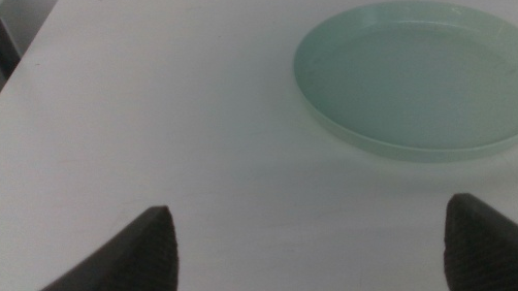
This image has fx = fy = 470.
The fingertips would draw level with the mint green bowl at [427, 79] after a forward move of 24.5 cm.
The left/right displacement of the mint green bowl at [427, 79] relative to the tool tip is 9.6 cm right.
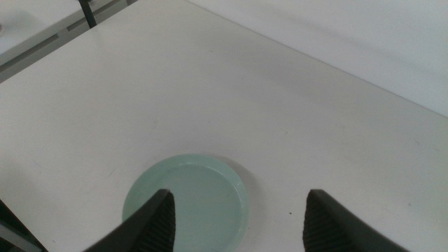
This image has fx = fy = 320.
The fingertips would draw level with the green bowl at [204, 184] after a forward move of 34.6 cm.
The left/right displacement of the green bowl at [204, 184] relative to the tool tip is 3.9 cm left.
